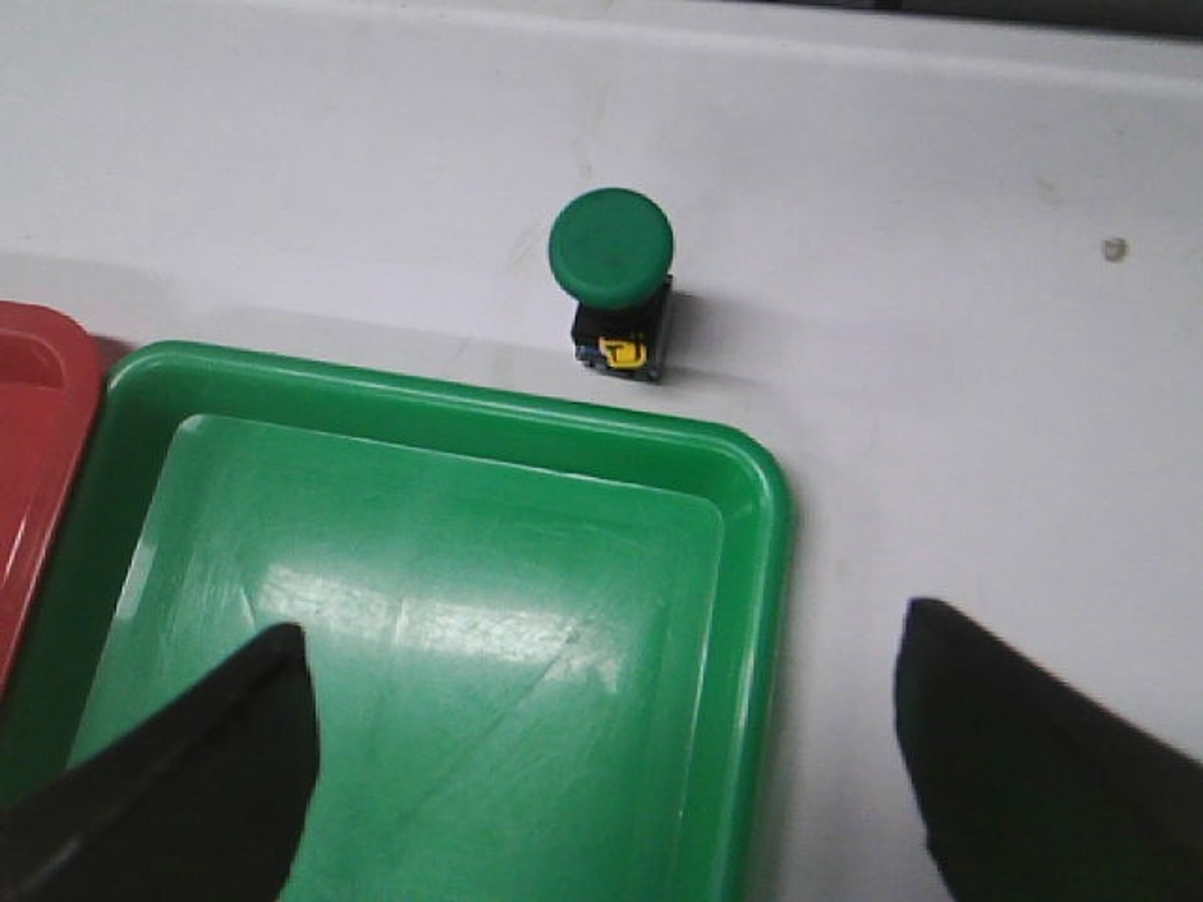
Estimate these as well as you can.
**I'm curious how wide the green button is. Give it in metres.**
Probably around 0.037 m.

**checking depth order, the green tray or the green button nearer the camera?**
It's the green button.

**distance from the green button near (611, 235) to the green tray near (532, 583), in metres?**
I get 0.126 m.

